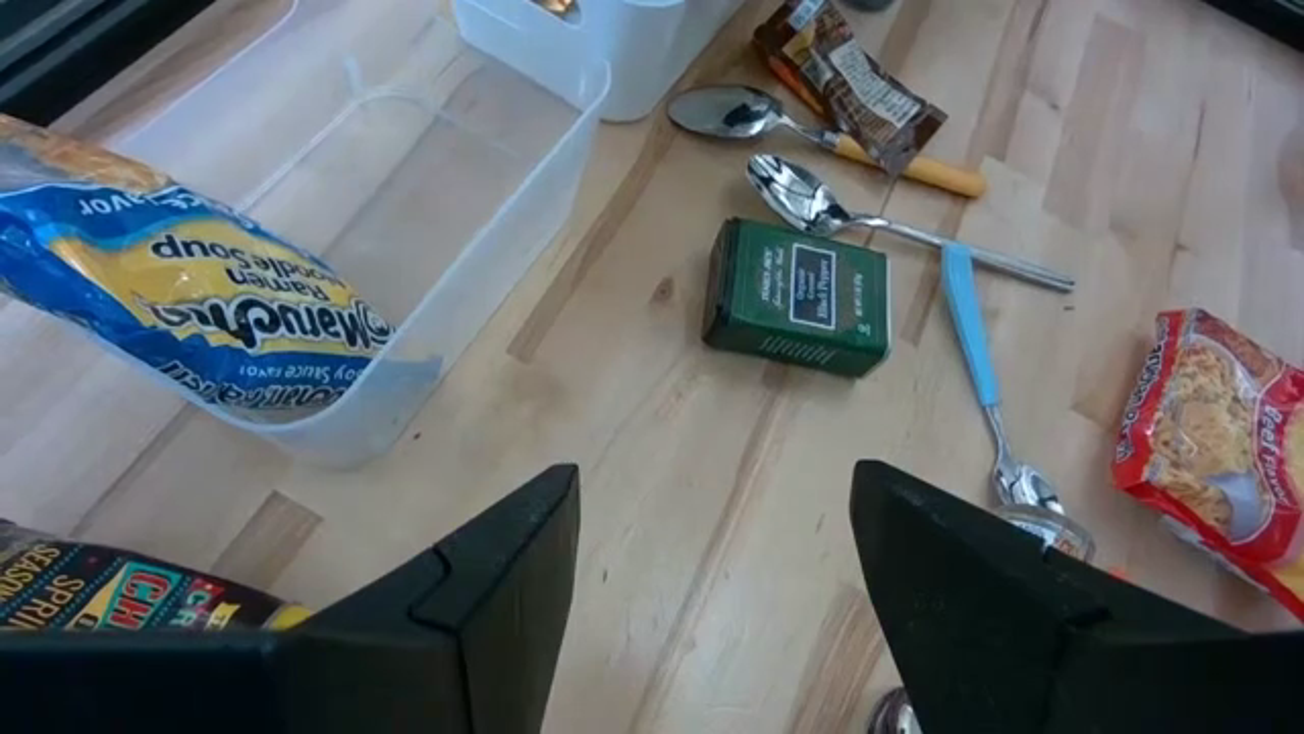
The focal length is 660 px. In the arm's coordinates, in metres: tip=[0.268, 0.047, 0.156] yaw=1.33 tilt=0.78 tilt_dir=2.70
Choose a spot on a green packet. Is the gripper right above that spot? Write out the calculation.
Green packet: at (801, 300)
Going straight down, the gripper lands at: (602, 589)
Offset right in the picture ≈ 0.083 m
Offset up in the picture ≈ 0.124 m
Picture right, in the arm's axes = (cos(yaw), sin(yaw)) = (cos(1.33), sin(1.33)) = (0.238, 0.971)
Picture up, in the arm's axes = (-sin(yaw), cos(yaw)) = (-0.971, 0.238)
Move = offset right * picture right + offset up * picture up = 0.083 * (0.238, 0.971) + 0.124 * (-0.971, 0.238) = (-0.101, 0.110) m
New position = tip + move = (0.268, 0.047) + (-0.101, 0.110) = (0.167, 0.157) m
Distance to move = sqrt((-0.101)^2 + 0.110^2) = 0.149 m
Lined up (within 0.02 m)? 0.149 >= 0.02, so no
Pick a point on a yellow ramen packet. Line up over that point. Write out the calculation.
Yellow ramen packet: at (176, 286)
Going straight down, the gripper lands at: (602, 589)
Offset right in the picture ≈ -0.133 m
Offset up in the picture ≈ 0.069 m
Picture right, in the arm's axes = (cos(yaw), sin(yaw)) = (cos(1.33), sin(1.33)) = (0.238, 0.971)
Picture up, in the arm's axes = (-sin(yaw), cos(yaw)) = (-0.971, 0.238)
Move = offset right * picture right + offset up * picture up = -0.133 * (0.238, 0.971) + 0.069 * (-0.971, 0.238) = (-0.099, -0.113) m
New position = tip + move = (0.268, 0.047) + (-0.099, -0.113) = (0.169, -0.066) m
Distance to move = sqrt((-0.099)^2 + (-0.113)^2) = 0.150 m
Lined up before the move (within 0.02 m)? 0.150 >= 0.02, so no
